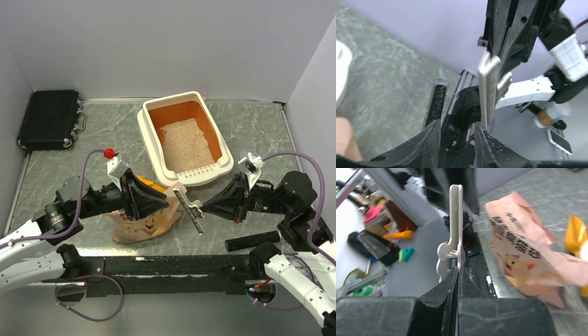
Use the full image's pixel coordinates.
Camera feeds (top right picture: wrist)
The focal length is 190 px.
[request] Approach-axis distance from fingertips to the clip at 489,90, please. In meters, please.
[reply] Roughly 0.020m.
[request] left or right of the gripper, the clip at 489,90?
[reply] right
